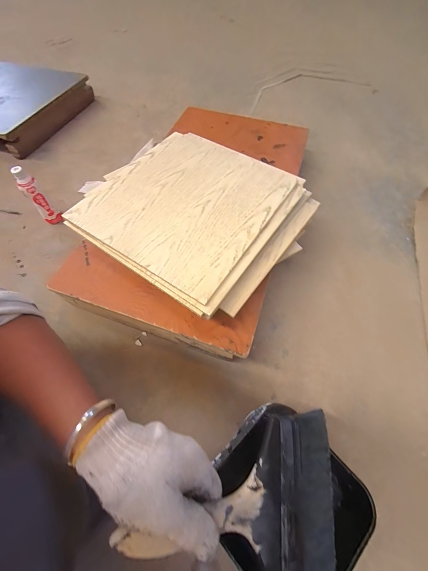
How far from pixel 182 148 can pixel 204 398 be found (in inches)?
28.72

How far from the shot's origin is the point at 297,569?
234 millimetres

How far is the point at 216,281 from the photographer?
0.515 metres

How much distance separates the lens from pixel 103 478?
0.194 meters

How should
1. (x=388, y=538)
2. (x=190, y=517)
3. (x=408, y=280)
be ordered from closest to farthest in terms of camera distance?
(x=190, y=517) → (x=388, y=538) → (x=408, y=280)

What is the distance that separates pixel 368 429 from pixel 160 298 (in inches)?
23.18

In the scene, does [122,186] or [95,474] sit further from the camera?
[122,186]

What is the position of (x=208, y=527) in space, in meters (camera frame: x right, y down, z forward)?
(-0.005, 0.205, 0.200)

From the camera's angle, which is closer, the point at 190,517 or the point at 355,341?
the point at 190,517

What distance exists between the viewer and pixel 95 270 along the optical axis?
651 mm

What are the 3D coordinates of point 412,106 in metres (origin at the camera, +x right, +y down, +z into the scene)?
(1.032, -0.930, 1.225)

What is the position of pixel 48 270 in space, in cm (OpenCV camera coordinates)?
(-54.7, -4.8, 77.8)

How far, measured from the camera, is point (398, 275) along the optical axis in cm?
74.2

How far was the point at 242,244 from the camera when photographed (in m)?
0.561

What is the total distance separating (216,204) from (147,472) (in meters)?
0.569

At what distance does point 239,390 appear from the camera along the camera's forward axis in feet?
1.946

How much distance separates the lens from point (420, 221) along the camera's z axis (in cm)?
83.4

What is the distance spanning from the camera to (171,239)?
1.868ft

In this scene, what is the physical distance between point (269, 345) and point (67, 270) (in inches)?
23.58

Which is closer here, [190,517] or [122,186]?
[190,517]

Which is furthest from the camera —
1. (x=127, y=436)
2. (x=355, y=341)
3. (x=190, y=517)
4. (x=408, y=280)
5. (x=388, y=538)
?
(x=408, y=280)

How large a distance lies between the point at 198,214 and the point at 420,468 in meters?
0.761

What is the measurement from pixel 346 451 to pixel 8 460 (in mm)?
625
